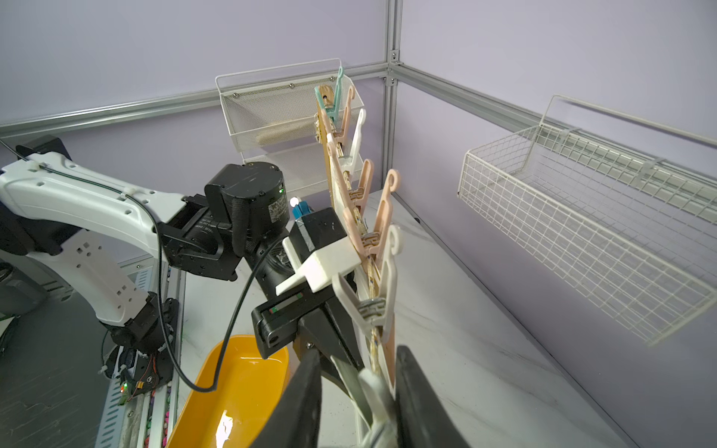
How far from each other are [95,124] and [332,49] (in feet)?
1.883

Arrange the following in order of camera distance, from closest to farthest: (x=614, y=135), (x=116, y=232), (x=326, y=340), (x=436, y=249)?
1. (x=326, y=340)
2. (x=116, y=232)
3. (x=614, y=135)
4. (x=436, y=249)

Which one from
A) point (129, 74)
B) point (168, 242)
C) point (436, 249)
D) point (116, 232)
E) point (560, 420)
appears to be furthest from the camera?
point (436, 249)

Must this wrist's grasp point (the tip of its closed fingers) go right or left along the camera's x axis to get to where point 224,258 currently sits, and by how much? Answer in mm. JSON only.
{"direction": "left", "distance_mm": 148}

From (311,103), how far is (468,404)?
0.746 meters

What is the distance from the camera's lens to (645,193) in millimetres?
324

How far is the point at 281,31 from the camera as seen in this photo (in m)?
0.610

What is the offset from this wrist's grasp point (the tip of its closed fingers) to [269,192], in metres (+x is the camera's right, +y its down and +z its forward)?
(-0.082, -0.074, 0.145)

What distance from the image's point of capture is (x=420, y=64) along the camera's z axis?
26.07 inches

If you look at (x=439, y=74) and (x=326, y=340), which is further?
(x=439, y=74)

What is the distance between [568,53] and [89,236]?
0.762 metres

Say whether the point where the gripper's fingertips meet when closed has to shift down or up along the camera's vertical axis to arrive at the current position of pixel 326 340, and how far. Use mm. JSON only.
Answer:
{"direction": "down", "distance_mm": 43}

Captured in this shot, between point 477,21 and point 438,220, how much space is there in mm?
466

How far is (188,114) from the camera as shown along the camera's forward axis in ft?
2.030

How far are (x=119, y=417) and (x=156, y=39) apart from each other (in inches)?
28.01

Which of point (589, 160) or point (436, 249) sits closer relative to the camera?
point (589, 160)

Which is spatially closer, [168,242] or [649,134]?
[168,242]

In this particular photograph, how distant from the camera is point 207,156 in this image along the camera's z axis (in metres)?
0.691

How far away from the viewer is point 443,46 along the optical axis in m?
0.574

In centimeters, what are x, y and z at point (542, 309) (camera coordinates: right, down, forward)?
(39.9, 18.0, 53.4)

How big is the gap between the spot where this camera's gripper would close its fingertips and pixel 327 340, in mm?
123

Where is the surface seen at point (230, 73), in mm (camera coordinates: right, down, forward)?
(-298, -327, 605)

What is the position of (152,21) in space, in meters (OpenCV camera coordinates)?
(-0.412, -0.376, 0.513)

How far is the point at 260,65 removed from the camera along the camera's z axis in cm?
63.0

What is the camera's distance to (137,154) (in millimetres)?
622

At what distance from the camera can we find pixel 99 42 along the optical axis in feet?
1.636

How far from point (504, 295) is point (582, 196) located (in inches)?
11.99
